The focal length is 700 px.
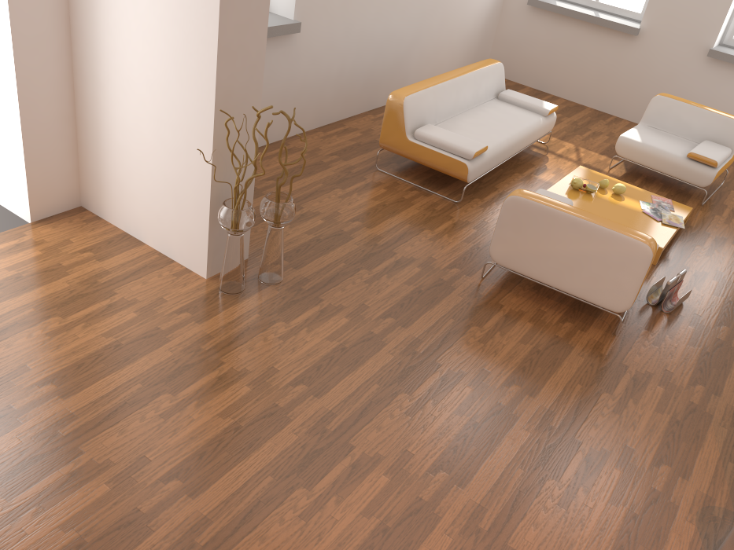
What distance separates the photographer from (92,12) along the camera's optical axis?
3.74 meters

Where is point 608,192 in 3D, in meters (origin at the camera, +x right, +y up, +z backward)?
(2.00, 0.69, -5.75)

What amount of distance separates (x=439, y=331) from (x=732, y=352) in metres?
1.87

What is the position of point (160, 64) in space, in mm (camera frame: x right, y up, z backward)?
(-1060, 1083, -3591)

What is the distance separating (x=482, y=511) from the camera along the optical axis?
2932 millimetres

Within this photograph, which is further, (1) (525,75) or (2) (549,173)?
(1) (525,75)

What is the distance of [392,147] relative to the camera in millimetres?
5567

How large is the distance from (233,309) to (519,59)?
6145 mm

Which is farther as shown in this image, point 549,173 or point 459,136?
point 549,173

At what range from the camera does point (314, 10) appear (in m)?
5.58

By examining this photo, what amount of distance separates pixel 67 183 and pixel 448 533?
3.11 m

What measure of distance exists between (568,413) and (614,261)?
987mm

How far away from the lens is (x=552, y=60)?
8377 millimetres

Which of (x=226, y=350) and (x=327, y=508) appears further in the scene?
(x=226, y=350)

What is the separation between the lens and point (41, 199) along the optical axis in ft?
13.9

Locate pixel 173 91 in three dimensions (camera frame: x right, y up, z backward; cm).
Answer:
(-100, 95, -361)

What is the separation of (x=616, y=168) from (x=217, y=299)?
14.6 ft

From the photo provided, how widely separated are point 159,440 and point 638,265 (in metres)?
2.71

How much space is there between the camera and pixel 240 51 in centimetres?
346

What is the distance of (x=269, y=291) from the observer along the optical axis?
4.03 m

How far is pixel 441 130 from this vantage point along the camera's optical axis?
5.53 m

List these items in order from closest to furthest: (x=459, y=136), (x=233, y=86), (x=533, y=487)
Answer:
(x=533, y=487) → (x=233, y=86) → (x=459, y=136)

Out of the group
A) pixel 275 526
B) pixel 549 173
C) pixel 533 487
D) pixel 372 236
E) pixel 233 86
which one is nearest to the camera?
pixel 275 526
